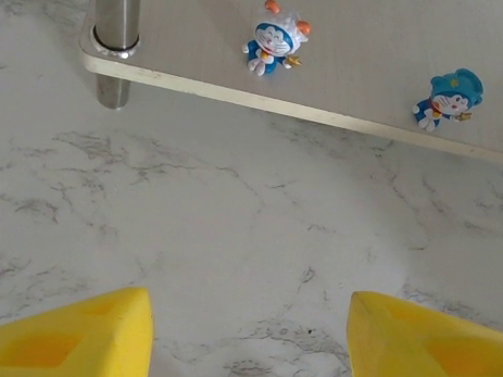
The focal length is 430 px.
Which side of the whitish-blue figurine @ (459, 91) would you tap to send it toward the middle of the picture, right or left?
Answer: right
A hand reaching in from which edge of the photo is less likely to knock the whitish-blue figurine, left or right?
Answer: left
